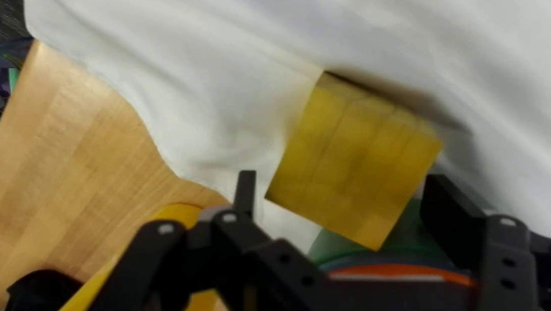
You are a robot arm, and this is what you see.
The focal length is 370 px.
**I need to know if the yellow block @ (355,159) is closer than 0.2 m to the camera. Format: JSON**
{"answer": true}

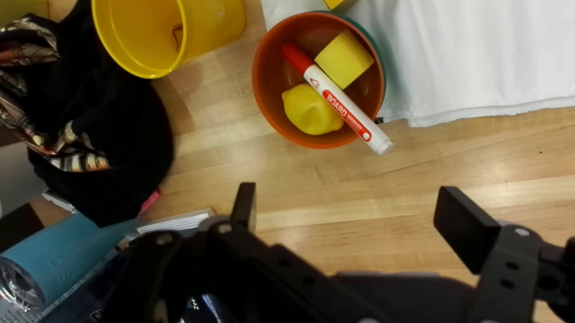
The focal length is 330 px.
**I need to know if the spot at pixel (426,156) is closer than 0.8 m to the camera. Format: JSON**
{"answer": true}

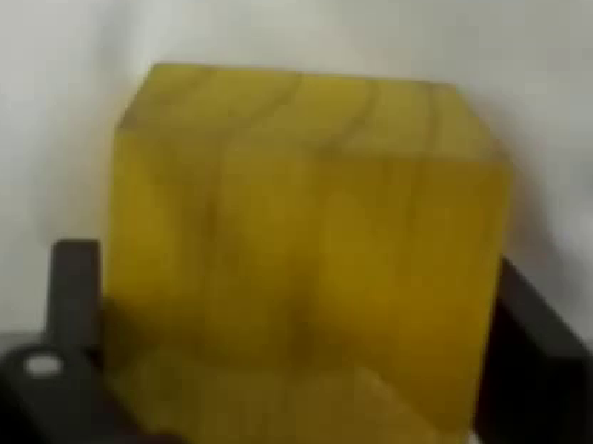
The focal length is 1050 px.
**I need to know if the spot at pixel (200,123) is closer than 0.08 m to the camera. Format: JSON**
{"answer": false}

